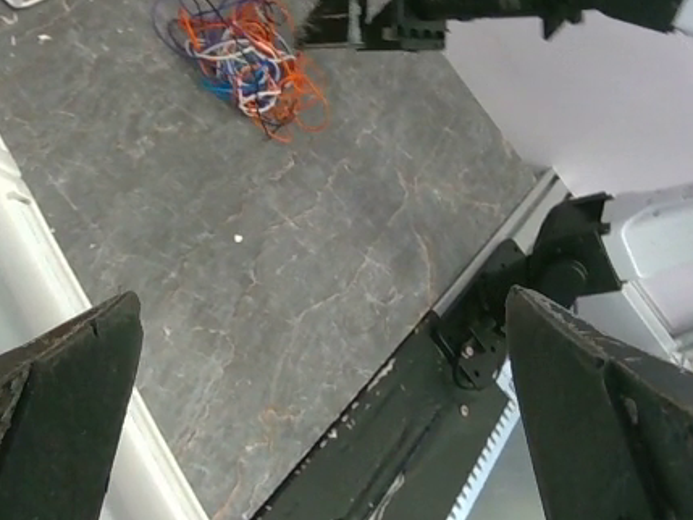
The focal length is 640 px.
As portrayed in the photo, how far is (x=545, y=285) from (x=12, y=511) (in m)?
0.506

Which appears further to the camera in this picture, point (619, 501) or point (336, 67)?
point (336, 67)

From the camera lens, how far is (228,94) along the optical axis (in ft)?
1.751

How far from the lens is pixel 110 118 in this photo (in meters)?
0.450

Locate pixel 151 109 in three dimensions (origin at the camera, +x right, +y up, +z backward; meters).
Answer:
(-0.151, 0.116, -0.477)

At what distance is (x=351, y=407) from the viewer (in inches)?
19.10

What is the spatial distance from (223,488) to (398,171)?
36.1 cm

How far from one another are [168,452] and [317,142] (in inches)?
12.83

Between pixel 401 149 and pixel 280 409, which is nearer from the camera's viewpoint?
pixel 280 409

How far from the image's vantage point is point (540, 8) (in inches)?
16.69

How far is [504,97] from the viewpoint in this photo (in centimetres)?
83.8

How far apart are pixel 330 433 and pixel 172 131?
0.256 metres

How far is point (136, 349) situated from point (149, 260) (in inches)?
11.56

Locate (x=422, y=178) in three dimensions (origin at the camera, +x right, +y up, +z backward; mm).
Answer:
(79, 86, -665)

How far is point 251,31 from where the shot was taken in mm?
536

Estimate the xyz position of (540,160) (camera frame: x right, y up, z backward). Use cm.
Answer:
(26.1, 13.5, -85.4)

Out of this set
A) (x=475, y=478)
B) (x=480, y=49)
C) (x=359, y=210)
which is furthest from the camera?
(x=480, y=49)

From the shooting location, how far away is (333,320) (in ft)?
1.667

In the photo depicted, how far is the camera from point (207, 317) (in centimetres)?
43.7

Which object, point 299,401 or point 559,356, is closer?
point 559,356

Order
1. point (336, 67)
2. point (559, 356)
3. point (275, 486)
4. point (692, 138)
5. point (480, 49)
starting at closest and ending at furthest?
point (559, 356) < point (275, 486) < point (336, 67) < point (692, 138) < point (480, 49)

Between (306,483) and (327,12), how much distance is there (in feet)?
1.157

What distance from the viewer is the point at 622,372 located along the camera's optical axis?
0.309 ft
